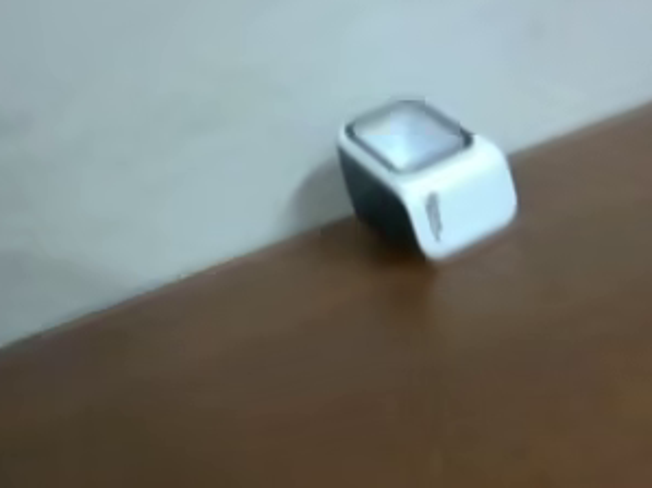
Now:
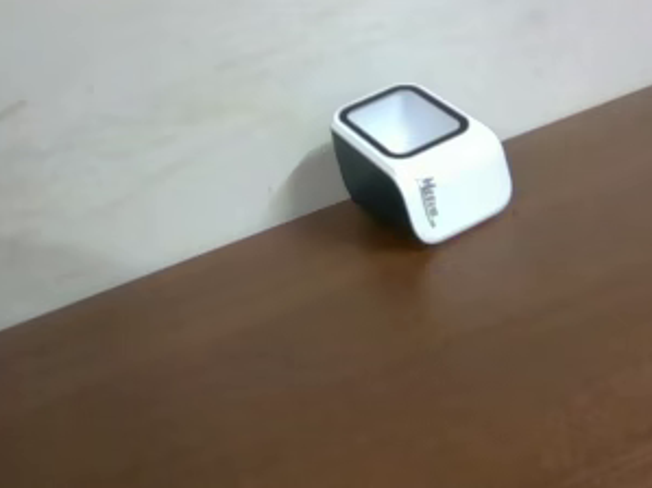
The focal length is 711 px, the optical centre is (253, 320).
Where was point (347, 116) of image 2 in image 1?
[353, 130]
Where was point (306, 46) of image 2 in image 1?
[311, 62]
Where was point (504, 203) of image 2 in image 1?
[509, 219]
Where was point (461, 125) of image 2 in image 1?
[465, 140]
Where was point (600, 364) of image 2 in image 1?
[608, 382]
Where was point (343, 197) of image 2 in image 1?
[348, 212]
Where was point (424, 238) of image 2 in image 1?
[429, 254]
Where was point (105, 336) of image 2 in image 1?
[111, 351]
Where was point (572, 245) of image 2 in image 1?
[578, 261]
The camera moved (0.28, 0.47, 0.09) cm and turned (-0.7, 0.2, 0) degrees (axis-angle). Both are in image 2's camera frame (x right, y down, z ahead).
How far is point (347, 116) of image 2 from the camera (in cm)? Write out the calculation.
Match in image 1: (353, 130)
Lens distortion: small
Corrected for the turn = (353, 130) rotated by (0.7, -0.2, 0) degrees = (351, 121)
Shift in y = 121 - 116 = 5 px, too small to triangulate
Depth by eye: about 56.4 cm
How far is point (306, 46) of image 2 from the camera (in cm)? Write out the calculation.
Match in image 1: (311, 62)
Lens distortion: small
Corrected for the turn = (311, 62) rotated by (0.7, -0.2, 0) degrees = (309, 52)
Shift in y = 52 - 46 = 6 px, too small to triangulate
Depth by eye: about 58.6 cm
